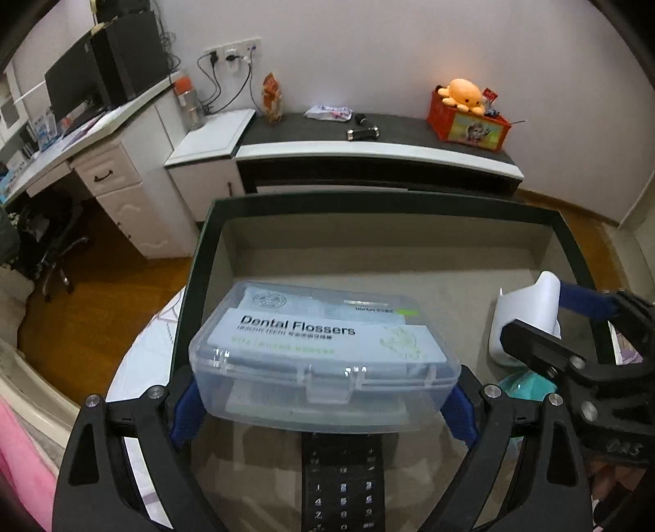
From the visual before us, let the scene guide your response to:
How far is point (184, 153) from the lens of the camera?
80.8 cm

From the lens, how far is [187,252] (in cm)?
104.6

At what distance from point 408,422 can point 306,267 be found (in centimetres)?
12.8

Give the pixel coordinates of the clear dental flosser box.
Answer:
(324,352)

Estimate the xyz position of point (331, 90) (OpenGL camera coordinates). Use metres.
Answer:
(0.044, 0.782, -0.897)

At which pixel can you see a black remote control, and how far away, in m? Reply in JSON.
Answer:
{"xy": [344, 483], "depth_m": 0.095}

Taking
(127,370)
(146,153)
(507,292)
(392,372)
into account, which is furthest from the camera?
(146,153)

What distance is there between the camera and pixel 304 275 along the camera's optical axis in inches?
7.05

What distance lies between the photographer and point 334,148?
801 millimetres

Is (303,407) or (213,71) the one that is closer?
(303,407)

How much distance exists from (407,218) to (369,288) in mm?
55

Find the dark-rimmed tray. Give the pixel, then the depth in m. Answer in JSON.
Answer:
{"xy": [369, 203], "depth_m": 0.154}

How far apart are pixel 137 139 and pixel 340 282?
0.895 metres

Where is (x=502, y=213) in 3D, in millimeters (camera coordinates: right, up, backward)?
(140, 44, -154)

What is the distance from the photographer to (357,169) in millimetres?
848

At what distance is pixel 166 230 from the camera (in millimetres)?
910

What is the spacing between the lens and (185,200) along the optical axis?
95.8cm

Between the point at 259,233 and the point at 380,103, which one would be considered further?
the point at 380,103

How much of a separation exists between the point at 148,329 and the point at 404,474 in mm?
210

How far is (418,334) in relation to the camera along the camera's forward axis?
85 mm
